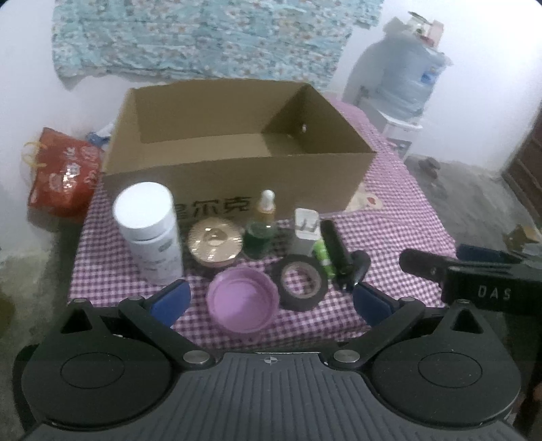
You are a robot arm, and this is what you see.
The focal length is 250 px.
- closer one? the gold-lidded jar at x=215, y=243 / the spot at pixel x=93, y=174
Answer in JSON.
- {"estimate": "gold-lidded jar at x=215, y=243"}
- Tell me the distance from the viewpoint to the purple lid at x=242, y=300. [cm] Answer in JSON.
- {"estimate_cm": 25.6}
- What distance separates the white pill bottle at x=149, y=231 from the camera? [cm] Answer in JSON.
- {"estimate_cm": 18.0}
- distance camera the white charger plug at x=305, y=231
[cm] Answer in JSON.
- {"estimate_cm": 27.4}
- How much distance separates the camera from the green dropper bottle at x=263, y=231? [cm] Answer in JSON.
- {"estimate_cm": 25.5}
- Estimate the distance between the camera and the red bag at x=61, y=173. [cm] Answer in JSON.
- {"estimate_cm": 54.1}
